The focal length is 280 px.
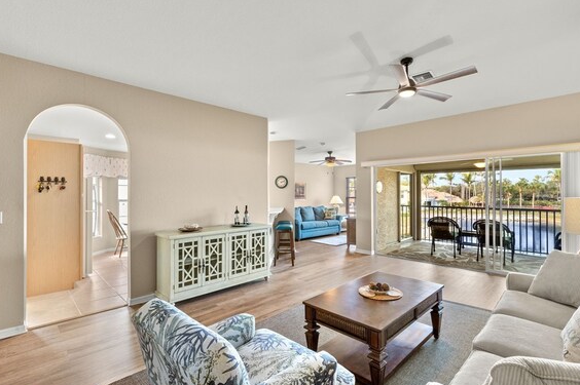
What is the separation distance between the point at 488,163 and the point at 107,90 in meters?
5.73

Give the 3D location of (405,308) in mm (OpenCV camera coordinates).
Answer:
(877, 873, 2032)

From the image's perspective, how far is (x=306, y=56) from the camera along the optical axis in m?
2.80

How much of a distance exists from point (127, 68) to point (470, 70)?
139 inches

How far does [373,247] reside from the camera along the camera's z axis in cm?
596

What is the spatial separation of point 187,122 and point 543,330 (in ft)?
14.1

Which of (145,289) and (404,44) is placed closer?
(404,44)

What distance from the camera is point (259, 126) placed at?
4877 millimetres

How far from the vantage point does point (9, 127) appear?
2826mm

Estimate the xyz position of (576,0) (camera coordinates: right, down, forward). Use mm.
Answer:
(2102, -1410, 1894)

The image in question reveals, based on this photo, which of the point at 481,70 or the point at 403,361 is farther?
the point at 481,70

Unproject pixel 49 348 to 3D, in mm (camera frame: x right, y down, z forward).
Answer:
(-2097, 1371, 2550)

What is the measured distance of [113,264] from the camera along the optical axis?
213 inches

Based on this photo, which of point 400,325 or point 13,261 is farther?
point 13,261

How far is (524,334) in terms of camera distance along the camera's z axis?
162 cm

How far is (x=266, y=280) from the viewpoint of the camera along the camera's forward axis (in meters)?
4.29

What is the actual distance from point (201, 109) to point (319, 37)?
2.34 meters

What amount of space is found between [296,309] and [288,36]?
112 inches

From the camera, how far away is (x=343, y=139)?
273 inches

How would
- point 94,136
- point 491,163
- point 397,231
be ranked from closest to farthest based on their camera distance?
point 491,163 → point 94,136 → point 397,231

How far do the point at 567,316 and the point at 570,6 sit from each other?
90.0 inches

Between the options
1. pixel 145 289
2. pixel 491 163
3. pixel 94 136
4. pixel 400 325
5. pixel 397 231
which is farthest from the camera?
pixel 397 231

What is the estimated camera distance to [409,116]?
16.3 feet
